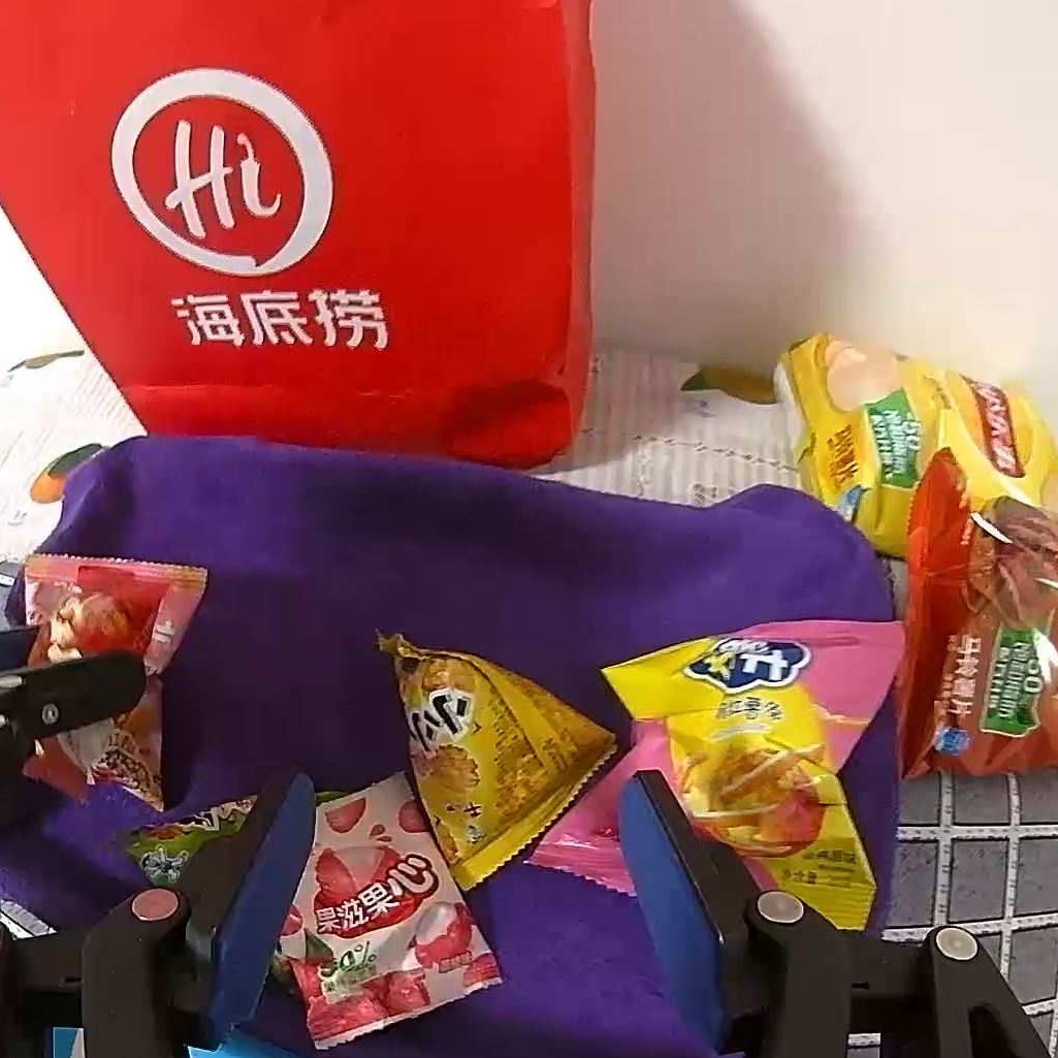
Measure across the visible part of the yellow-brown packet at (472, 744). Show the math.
Physical span ≈ 5.3 cm
Endpoints: (413, 768), (571, 707)
Apparent span = sqrt((571 - 413)^2 + (768 - 707)^2) = 169 px
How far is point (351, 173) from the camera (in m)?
0.153
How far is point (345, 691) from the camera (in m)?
0.235
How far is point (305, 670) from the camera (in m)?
0.240
